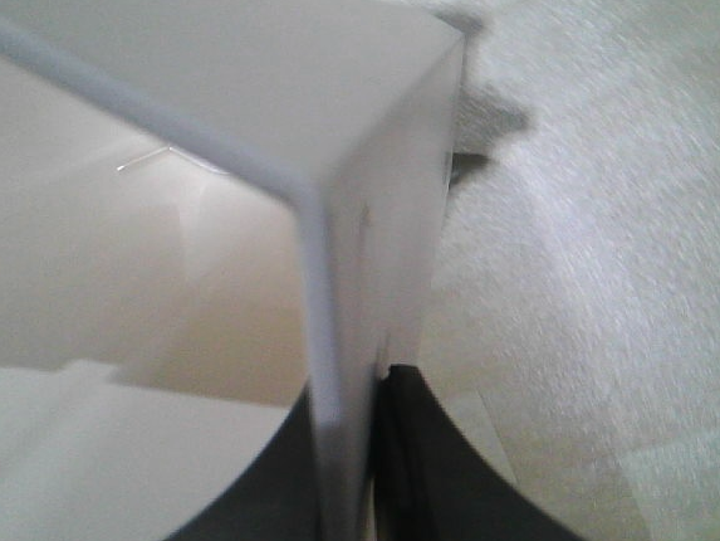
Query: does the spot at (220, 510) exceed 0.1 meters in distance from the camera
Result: No
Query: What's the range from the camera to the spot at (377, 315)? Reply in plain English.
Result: About 0.100 meters.
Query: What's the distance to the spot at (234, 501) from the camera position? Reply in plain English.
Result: It's roughly 0.073 meters from the lens.
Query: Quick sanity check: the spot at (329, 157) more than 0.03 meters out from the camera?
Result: Yes
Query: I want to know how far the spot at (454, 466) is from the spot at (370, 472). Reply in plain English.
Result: Just about 0.039 meters.
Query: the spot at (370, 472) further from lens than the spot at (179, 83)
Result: Yes
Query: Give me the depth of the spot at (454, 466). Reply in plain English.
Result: 0.081 meters from the camera.
